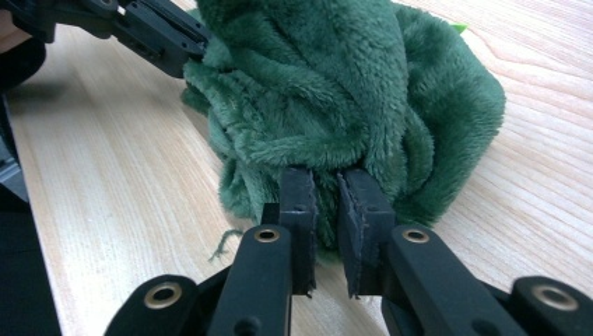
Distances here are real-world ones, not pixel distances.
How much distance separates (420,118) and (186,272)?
0.12 metres

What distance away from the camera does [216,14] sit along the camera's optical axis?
4.86 inches

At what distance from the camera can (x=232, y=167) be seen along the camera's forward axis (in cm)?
13.6

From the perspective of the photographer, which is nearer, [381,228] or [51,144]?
[381,228]

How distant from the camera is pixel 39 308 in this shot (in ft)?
0.47

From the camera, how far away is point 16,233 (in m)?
0.18

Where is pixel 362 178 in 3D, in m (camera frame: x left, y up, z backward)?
(-0.020, -0.003, -0.090)

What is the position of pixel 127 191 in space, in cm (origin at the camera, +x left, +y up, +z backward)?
(9.1, -1.3, -16.4)

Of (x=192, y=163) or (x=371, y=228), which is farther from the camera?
(x=192, y=163)

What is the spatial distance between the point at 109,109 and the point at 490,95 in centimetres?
21.8

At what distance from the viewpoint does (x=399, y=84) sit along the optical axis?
88 mm

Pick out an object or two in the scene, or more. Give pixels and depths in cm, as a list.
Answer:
- cloth [334,91]: 9.6 cm

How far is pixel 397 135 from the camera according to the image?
9.1cm

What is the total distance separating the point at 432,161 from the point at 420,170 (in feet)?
0.03

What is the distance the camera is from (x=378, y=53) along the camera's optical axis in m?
0.09

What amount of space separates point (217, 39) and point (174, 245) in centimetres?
9.9

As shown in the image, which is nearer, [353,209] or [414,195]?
[353,209]

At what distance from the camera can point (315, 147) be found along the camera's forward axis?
9.6 centimetres
